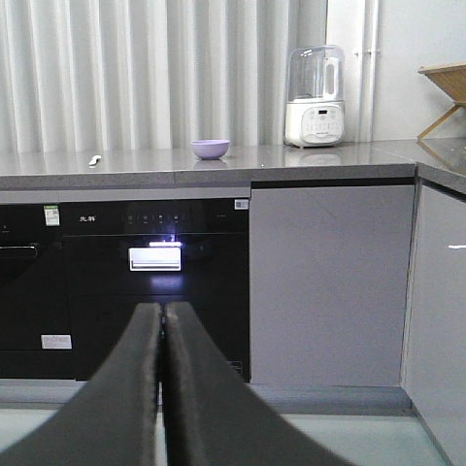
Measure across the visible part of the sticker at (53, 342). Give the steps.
True span ≈ 9.9 cm
Endpoints: (42, 342), (71, 342)
Span in the image = 71 - 42 = 29 px
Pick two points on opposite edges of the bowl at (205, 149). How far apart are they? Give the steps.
True span ≈ 11.6 cm
Endpoints: (192, 149), (227, 149)
Span in the image = 227 - 192 = 35 px
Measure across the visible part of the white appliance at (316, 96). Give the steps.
True span ≈ 22.2 cm
Endpoints: (287, 96), (343, 96)
Span in the image = 343 - 287 = 56 px
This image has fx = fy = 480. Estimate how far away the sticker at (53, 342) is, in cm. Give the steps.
Depth = focal length × true span / span in the image = 480 × 9.9 / 29 = 163.9 cm
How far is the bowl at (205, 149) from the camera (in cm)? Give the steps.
Depth = focal length × true span / span in the image = 480 × 11.6 / 35 = 159.1 cm
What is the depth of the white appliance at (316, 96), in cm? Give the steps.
Depth = focal length × true span / span in the image = 480 × 22.2 / 56 = 190.3 cm
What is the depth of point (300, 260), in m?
1.478
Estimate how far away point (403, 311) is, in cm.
149.1
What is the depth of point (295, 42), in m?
1.939
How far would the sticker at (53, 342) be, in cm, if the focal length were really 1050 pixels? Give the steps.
Depth = focal length × true span / span in the image = 1050 × 9.9 / 29 = 358.4 cm
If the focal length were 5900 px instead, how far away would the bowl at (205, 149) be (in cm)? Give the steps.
Depth = focal length × true span / span in the image = 5900 × 11.6 / 35 = 1955.4 cm
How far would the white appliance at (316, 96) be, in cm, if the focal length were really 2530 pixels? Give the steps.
Depth = focal length × true span / span in the image = 2530 × 22.2 / 56 = 1003.0 cm
